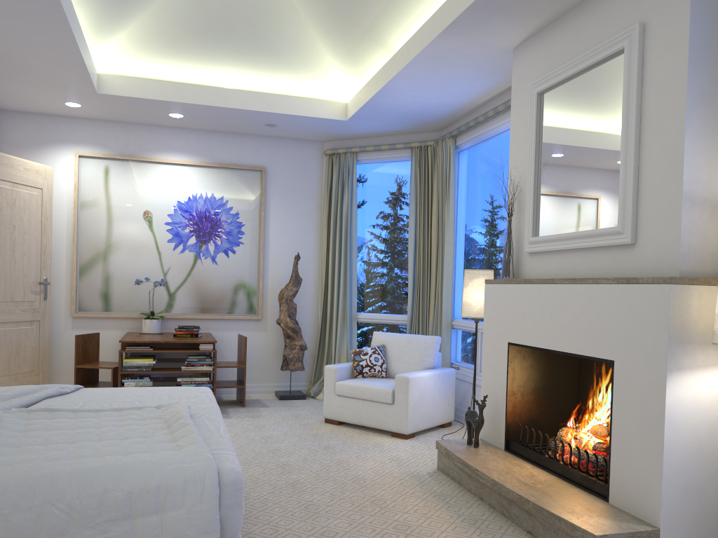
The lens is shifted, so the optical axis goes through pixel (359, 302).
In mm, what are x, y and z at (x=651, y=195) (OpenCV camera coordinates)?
(1217, -447, 2586)

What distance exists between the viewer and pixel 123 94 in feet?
15.8

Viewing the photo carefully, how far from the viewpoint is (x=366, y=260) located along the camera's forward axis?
602 centimetres

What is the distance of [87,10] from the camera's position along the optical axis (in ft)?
13.2

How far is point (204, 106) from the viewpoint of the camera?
16.5ft

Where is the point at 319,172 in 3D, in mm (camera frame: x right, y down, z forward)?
(-392, -1282, 6136)

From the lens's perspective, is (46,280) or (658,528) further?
(46,280)

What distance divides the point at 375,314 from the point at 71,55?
10.7 feet

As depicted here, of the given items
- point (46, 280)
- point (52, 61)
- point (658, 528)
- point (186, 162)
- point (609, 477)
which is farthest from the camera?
point (186, 162)

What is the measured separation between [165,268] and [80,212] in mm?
869

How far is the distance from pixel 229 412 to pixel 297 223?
200cm

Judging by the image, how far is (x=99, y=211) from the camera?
5.56 meters

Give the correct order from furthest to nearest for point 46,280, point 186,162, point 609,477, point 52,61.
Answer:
point 186,162 > point 46,280 > point 52,61 > point 609,477

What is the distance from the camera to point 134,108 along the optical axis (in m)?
5.15

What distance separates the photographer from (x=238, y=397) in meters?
5.59

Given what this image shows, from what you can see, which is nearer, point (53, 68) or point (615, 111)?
point (615, 111)

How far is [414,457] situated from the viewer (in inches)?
155

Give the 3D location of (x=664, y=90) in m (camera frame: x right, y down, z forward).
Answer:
(1.24, -0.86, 2.53)

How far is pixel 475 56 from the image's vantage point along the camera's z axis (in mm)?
3803

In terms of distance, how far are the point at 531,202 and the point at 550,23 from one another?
952 mm

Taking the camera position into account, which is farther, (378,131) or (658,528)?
(378,131)

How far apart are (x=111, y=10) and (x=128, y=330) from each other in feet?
8.89

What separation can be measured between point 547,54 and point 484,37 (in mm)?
393
